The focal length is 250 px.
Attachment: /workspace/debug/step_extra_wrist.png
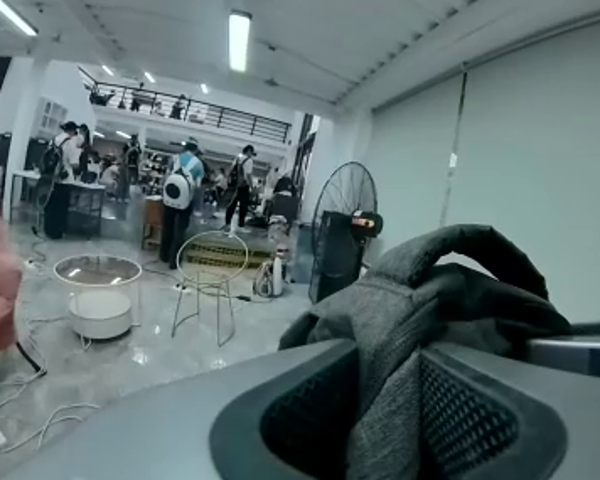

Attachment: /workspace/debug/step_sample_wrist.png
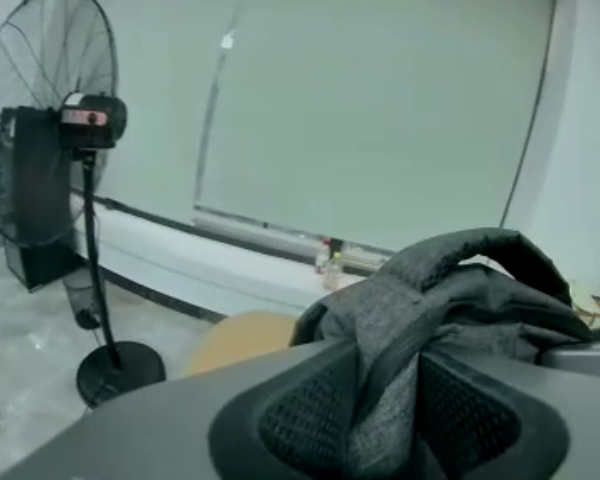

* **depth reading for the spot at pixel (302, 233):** 1.6 m
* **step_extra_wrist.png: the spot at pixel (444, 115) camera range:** 2.2 m
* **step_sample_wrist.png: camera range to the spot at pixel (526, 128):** 1.0 m
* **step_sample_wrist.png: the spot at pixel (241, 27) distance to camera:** 1.4 m
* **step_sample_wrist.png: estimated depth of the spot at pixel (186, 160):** 1.7 m
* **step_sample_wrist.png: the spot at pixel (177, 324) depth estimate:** 1.8 m
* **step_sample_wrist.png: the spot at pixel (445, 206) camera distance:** 1.3 m
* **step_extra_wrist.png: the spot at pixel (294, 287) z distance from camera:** 3.9 m
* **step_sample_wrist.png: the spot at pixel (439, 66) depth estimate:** 1.1 m
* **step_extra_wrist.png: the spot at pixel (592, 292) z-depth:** 0.8 m
